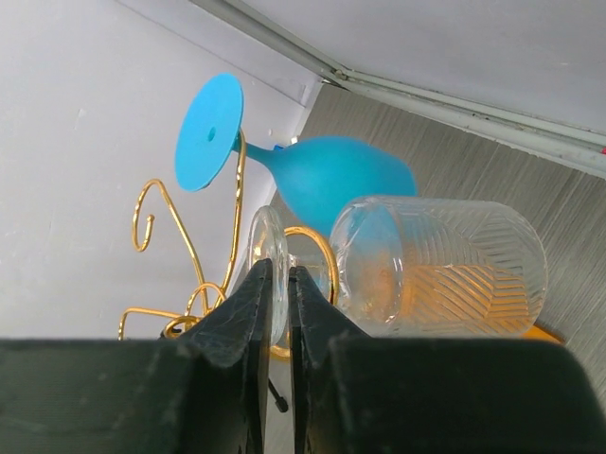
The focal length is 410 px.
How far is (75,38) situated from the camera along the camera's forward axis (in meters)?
0.48

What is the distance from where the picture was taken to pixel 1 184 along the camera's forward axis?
1.637 ft

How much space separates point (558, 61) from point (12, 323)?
2.404 feet

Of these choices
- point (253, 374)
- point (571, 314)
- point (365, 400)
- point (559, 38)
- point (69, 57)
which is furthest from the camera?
point (69, 57)

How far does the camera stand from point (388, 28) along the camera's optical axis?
413 millimetres

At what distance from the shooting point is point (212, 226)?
721 mm

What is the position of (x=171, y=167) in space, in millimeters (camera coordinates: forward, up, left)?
(627, 92, 204)

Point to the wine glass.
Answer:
(453, 274)

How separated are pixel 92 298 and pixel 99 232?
0.12 meters

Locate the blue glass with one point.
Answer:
[329,174]

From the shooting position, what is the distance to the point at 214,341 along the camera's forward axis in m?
0.08

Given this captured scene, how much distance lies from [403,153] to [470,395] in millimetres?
542

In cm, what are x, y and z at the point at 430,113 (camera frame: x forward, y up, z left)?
(57.1, 15.6, -17.5)

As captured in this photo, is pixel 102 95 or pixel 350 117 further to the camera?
pixel 350 117

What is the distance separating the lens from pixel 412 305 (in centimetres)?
14.0

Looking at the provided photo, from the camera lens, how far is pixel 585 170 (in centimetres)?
40.6

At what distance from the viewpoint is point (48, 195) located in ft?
1.77

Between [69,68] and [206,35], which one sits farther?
[206,35]

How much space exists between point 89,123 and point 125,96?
59 mm
